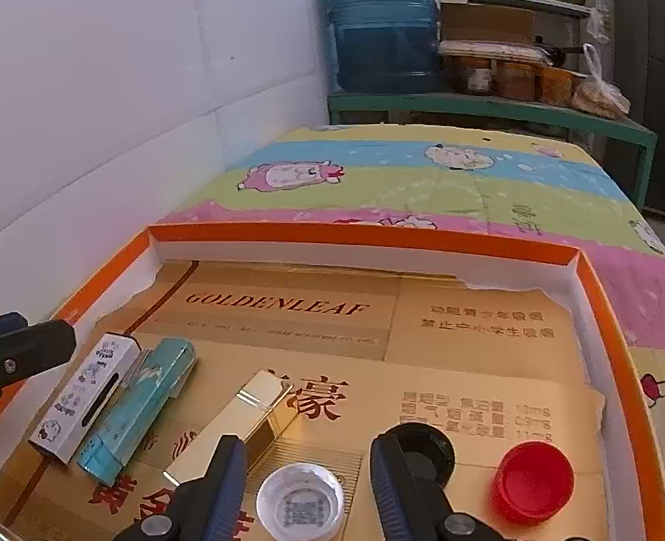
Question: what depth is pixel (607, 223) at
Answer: 33 cm

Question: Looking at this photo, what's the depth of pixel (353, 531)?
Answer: 12 cm

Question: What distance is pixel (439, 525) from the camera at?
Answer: 7 cm

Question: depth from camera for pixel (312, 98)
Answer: 85 cm

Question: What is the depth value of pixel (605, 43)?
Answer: 142 cm

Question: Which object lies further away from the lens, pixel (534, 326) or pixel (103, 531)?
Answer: pixel (534, 326)

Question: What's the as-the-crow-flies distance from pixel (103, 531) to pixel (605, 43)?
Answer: 226 cm

